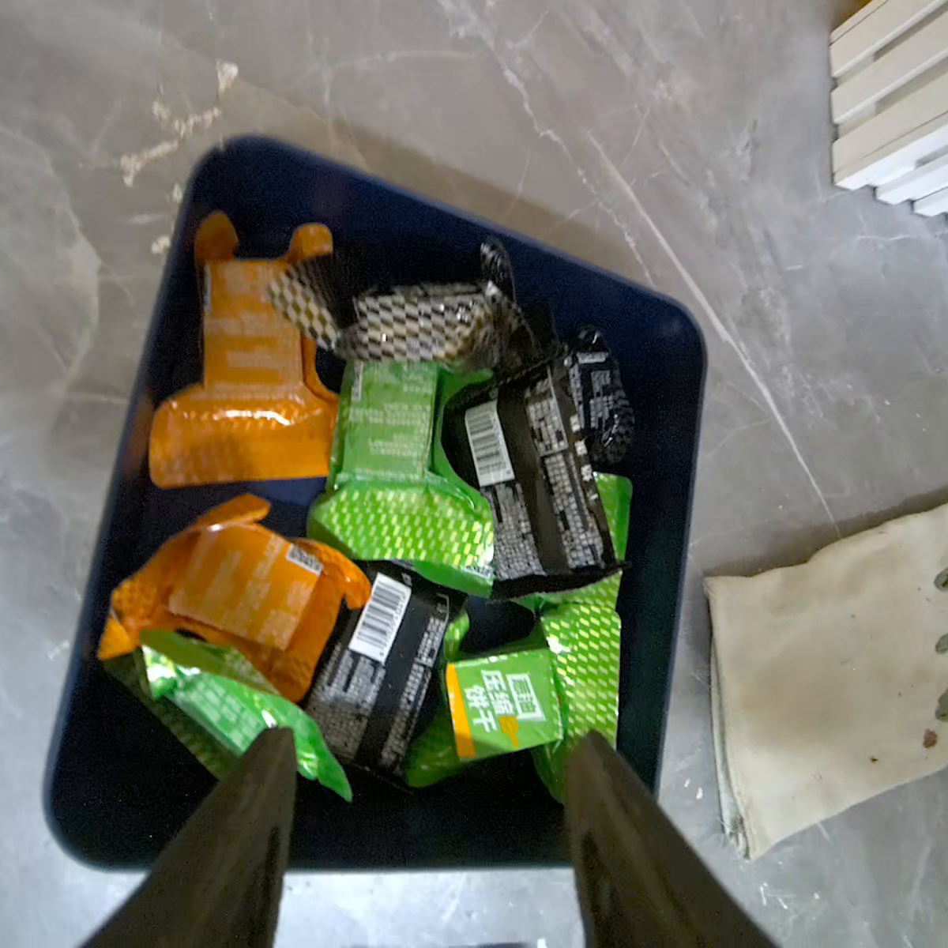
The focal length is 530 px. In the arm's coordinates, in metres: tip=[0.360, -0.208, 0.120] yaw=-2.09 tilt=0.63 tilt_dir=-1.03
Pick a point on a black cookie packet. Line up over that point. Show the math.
Black cookie packet: pixel (372, 682)
Spot straight below the gripper: (329, 632)
Gap right in the picture ≈ 0.015 m
Gap up in the picture ≈ -0.019 m
Picture right, in the arm's axes = (cos(yaw), sin(yaw)) = (cos(-2.09), sin(-2.09)) = (-0.496, -0.868)
Picture up, in the arm's axes = (-sin(yaw), cos(yaw)) = (0.868, -0.496)
Move = gap right × picture right + gap up × picture up = 0.015 × (-0.496, -0.868) + (-0.019) × (0.868, -0.496) = (-0.024, -0.004) m
Goal = tip + move = (0.360, -0.208) + (-0.024, -0.004) = (0.336, -0.212) m
Distance to move = √((-0.024)² + (-0.004)²) = 0.024 m
Lined up to begin with (within 0.02 m)? 0.024 ≥ 0.02, so no
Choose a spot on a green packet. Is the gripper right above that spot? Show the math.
Green packet: pixel (198, 682)
Spot straight below the gripper: (329, 632)
Gap right in the picture ≈ -0.041 m
Gap up in the picture ≈ -0.005 m
Picture right, in the arm's axes = (cos(yaw), sin(yaw)) = (cos(-2.09), sin(-2.09)) = (-0.496, -0.868)
Picture up, in the arm's axes = (-sin(yaw), cos(yaw)) = (0.868, -0.496)
Move = gap right × picture right + gap up × picture up = -0.041 × (-0.496, -0.868) + (-0.005) × (0.868, -0.496) = (0.016, 0.038) m
Goal = tip + move = (0.360, -0.208) + (0.016, 0.038) = (0.376, -0.170) m
Distance to move = √(0.016² + 0.038²) = 0.041 m
Lined up (within 0.02 m)? 0.041 ≥ 0.02, so no
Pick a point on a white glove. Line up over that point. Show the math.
White glove: pixel (836, 676)
Spot straight below the gripper: (329, 632)
Gap right in the picture ≈ 0.270 m
Gap up in the picture ≈ -0.045 m
Picture right, in the arm's axes = (cos(yaw), sin(yaw)) = (cos(-2.09), sin(-2.09)) = (-0.496, -0.868)
Picture up, in the arm's axes = (-sin(yaw), cos(yaw)) = (0.868, -0.496)
Move = gap right × picture right + gap up × picture up = 0.270 × (-0.496, -0.868) + (-0.045) × (0.868, -0.496) = (-0.173, -0.212) m
Goal = tip + move = (0.360, -0.208) + (-0.173, -0.212) = (0.187, -0.420) m
Distance to move = √((-0.173)² + (-0.212)²) = 0.274 m
Lined up to begin with (within 0.02 m)? 0.274 ≥ 0.02, so no
